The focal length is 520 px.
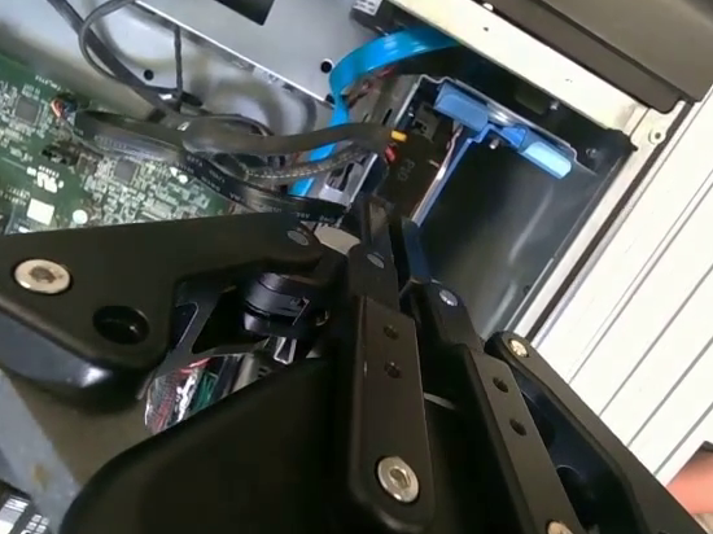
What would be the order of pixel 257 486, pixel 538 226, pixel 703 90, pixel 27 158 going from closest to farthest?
1. pixel 257 486
2. pixel 703 90
3. pixel 538 226
4. pixel 27 158

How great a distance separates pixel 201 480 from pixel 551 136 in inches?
5.83

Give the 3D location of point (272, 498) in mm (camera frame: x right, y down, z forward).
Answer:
(-10, 29, 65)

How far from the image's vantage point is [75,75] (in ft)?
0.936

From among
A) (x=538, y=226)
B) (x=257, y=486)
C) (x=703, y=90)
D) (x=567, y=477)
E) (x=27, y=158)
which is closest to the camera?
(x=257, y=486)

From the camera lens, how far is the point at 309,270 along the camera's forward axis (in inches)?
4.38

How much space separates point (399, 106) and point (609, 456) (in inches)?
4.58

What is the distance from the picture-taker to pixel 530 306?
17.4 centimetres

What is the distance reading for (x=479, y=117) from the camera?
6.15 inches

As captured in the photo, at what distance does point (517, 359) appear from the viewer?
0.371 ft

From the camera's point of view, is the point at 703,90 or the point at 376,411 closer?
the point at 376,411

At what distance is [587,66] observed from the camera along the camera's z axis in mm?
144

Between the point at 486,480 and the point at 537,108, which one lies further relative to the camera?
the point at 537,108

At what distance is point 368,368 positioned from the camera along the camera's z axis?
83mm

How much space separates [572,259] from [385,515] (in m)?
0.131

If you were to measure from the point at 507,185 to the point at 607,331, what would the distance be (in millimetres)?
186

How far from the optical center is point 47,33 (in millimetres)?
277

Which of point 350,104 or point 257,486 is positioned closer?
point 257,486

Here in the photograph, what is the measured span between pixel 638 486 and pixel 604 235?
28.3cm

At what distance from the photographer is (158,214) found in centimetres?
30.5

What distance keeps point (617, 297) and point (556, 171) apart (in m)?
0.229

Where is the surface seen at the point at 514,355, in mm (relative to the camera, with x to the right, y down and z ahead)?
(35, 20, 114)

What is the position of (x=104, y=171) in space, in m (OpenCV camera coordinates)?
(-0.145, -0.055, 0.294)
